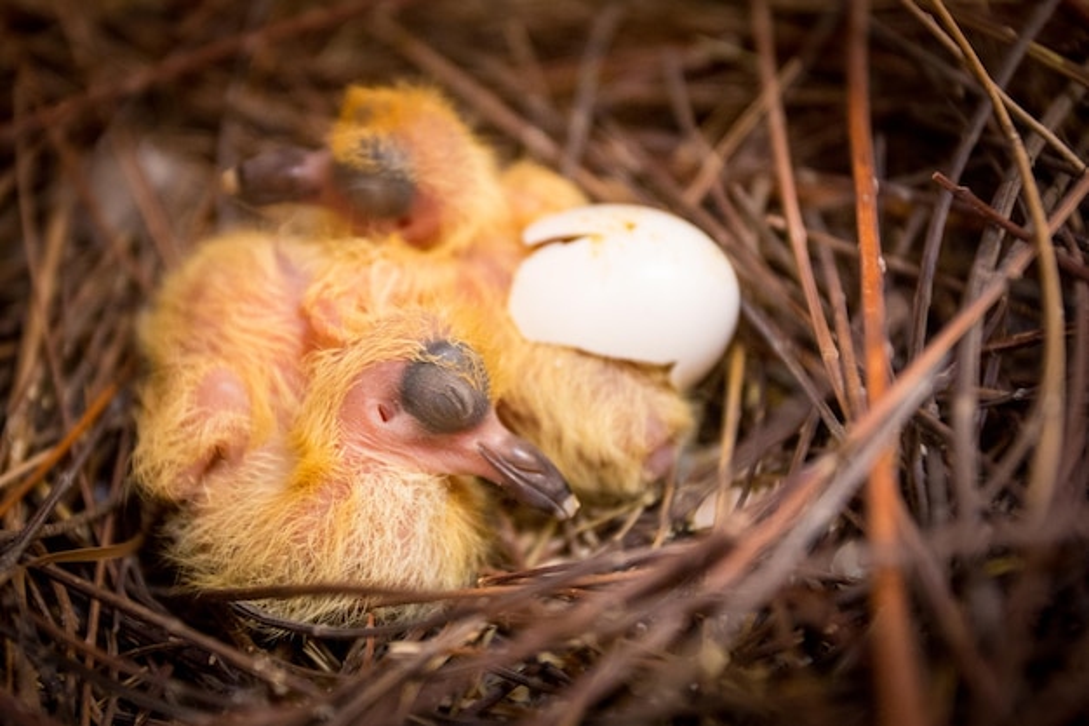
**How far does the white egg extend at its longest in cm? Digits only.**
2.9

**Is the white egg's width bigger than 5 centimeters? Write 1 for yes and 0 for no.**
0

**Ignore everything else; how wide is the yellow chick at pixel 475,260 in cm? Digits only.**
4.0

**What distance separates the yellow chick at pixel 475,260 from the camera in cm? Digits only.**
19.9

**Depth reading at the white egg in cm? Digits only.**
18.2

